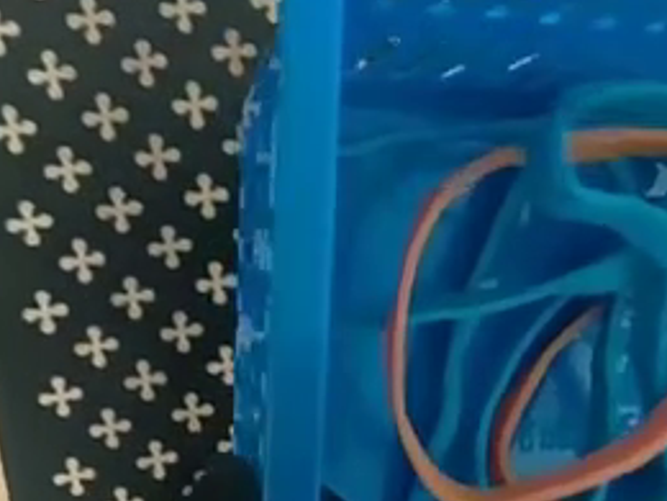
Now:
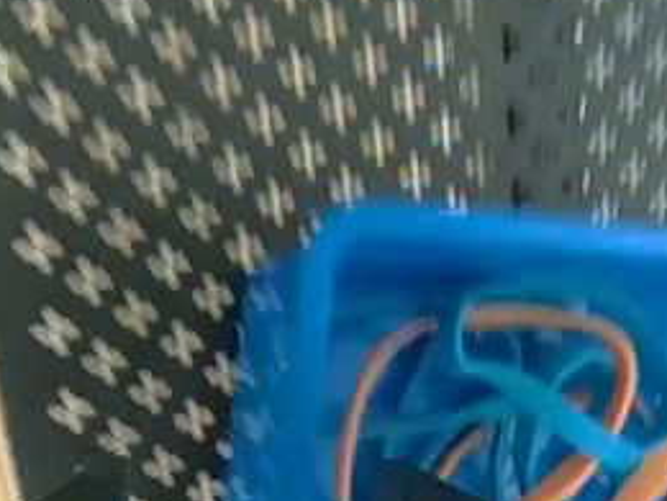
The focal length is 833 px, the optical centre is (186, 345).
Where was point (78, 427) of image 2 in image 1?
[40, 241]
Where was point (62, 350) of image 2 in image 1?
[24, 151]
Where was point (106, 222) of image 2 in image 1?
[77, 6]
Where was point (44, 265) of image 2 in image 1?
[6, 51]
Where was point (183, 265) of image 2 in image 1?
[163, 64]
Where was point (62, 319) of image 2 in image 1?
[25, 115]
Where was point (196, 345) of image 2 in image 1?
[176, 158]
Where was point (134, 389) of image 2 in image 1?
[104, 202]
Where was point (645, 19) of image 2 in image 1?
out of view
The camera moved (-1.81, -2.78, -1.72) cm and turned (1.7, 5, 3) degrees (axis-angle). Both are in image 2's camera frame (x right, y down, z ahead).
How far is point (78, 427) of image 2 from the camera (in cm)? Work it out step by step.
Same point in image 1: (40, 241)
Lens distortion: small
Without the rotation = (40, 241) rotated by (-1.7, -5, -3) degrees = (-40, 274)
Parallax in y = 274 - 427 = -153 px
Pixels from centre = 274 - 345 = -71 px
Depth = (focal length * move down - pixels from centre * move ahead) / parallax = (833 * (-2.78) - (-71) * (-1.72)) / (-153) = (-2315.74 - 122.12) / (-153) = -2437.86 / (-153) = 15.9 cm
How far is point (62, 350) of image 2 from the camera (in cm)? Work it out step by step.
Same point in image 1: (24, 151)
Lens distortion: small
Without the rotation = (24, 151) rotated by (-1.7, -5, -3) degrees = (-61, 184)
Parallax in y = 184 - 350 = -166 px
Pixels from centre = 184 - 345 = -161 px
Depth = (focal length * move down - pixels from centre * move ahead) / parallax = (833 * (-2.78) - (-161) * (-1.72)) / (-166) = (-2315.74 - 276.92) / (-166) = -2592.66 / (-166) = 15.6 cm
